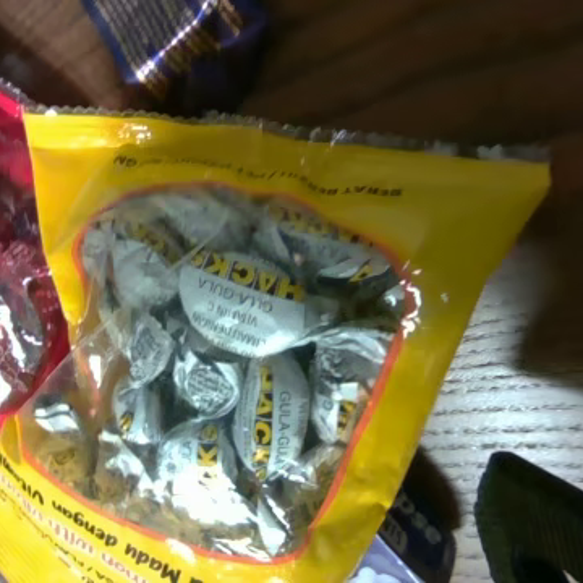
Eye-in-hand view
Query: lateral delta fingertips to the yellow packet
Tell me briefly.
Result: 11 millimetres to the right, more or less.
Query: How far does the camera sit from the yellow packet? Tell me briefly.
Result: Roughly 99 millimetres from the viewpoint.
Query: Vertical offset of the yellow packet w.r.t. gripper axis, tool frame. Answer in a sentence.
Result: It's 34 millimetres up.
